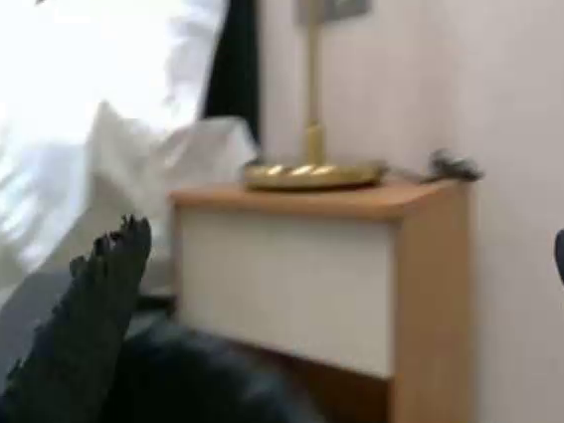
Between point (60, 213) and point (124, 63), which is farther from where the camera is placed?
point (124, 63)

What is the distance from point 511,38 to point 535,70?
60 millimetres

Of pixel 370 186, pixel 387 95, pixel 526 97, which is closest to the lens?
pixel 370 186

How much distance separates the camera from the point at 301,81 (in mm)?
1081

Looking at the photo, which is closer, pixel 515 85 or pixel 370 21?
pixel 515 85

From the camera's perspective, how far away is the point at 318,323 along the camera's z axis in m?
0.630

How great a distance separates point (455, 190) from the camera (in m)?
0.722

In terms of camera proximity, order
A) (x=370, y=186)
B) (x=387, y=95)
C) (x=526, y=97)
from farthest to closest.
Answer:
(x=387, y=95)
(x=526, y=97)
(x=370, y=186)

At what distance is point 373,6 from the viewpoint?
3.231 feet

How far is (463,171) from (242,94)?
554 mm

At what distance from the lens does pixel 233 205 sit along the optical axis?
692mm

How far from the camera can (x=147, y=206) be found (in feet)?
2.369

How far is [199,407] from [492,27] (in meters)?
0.822

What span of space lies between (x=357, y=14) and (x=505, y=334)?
0.561m

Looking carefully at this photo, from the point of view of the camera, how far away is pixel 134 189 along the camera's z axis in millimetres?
683

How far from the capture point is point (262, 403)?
0.199 metres

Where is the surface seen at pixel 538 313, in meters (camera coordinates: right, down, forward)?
(0.460, 0.137, 0.832)

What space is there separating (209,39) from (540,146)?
660 mm

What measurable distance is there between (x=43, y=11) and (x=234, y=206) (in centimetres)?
81.5

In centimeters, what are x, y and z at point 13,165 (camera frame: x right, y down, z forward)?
(-32.2, -4.0, 60.0)

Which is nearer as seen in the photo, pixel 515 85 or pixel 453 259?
pixel 453 259

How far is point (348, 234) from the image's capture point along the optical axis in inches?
23.32

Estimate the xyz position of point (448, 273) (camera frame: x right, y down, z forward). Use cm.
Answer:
(24.9, 7.0, 70.9)
